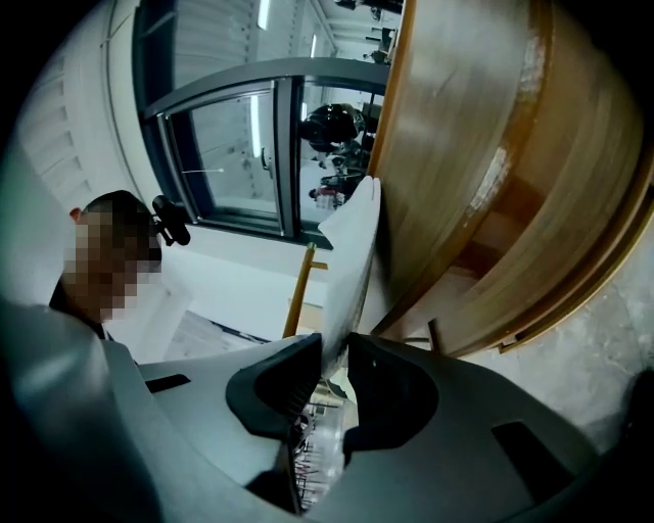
The spot at pixel [232, 230] and the spot at pixel [234, 151] differ in depth, and the closer of them is the spot at pixel [234, 151].
When the spot at pixel [295, 156] and the spot at pixel [208, 178] are compared by camera distance, the farther is the spot at pixel [208, 178].
The range from the camera to the spot at pixel [201, 171] is 822 millimeters.
Between the spot at pixel [313, 326] and the spot at pixel [226, 157], the one that comes first in depth is the spot at pixel [226, 157].
Measured in 3D, the distance from the spot at pixel [232, 230] to the spot at pixel [208, 178] is 438 millimeters.
